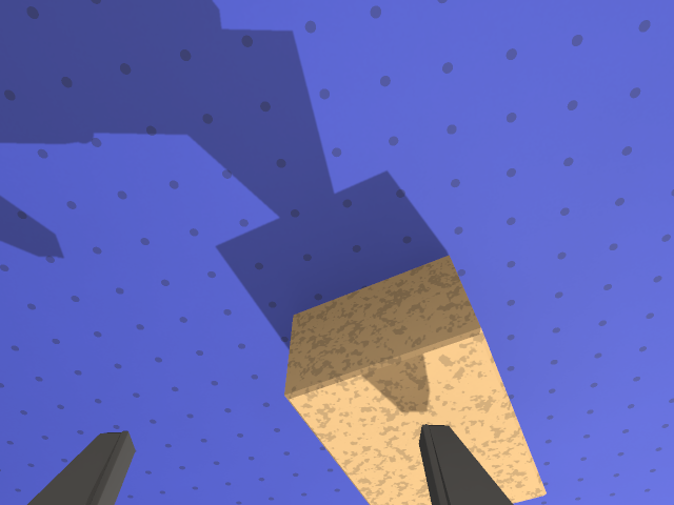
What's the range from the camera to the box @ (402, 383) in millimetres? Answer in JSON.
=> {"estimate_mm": 94}
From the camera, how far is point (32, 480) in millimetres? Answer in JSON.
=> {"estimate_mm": 159}
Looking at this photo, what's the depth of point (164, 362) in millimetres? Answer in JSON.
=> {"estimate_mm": 130}
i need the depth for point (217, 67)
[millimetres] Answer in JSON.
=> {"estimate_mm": 89}
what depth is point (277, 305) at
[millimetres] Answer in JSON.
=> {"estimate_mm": 120}
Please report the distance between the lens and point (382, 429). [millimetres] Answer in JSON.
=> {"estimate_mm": 102}
